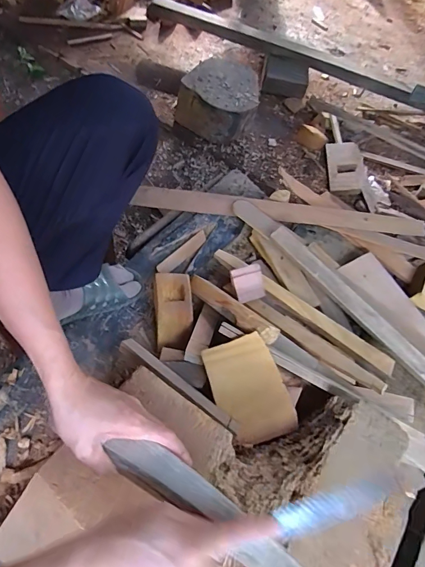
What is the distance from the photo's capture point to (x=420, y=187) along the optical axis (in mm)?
1777

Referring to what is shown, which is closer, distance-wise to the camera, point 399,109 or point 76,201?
point 76,201

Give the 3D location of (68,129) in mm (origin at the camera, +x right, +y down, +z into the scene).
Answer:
(-160, -171, 375)

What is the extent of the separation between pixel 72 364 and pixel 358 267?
2.089 ft

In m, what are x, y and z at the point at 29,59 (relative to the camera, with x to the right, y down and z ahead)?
(-1.005, -1.232, 1.814)

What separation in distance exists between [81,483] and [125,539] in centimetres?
14.3

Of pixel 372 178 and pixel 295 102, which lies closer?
pixel 372 178

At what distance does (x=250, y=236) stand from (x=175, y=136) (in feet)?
3.94

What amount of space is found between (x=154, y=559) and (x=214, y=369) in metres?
0.29

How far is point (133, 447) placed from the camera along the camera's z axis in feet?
1.22

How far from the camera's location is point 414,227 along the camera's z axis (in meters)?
0.83

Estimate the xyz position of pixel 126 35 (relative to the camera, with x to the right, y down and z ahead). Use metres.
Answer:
(-0.520, -1.508, 2.036)

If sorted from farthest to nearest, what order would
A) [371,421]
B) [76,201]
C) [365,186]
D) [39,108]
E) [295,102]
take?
[295,102] → [365,186] → [371,421] → [76,201] → [39,108]

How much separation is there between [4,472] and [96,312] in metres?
0.28

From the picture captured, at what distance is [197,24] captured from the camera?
6.701ft

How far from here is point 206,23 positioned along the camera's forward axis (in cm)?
202.2

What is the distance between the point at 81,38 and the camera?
1973mm

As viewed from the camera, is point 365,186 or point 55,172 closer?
point 55,172

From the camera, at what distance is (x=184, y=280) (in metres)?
0.68

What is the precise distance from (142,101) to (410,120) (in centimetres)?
221.5

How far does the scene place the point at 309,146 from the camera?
184.9cm

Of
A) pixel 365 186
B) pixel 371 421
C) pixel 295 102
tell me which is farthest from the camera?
pixel 295 102

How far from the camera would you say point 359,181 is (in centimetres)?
168.0
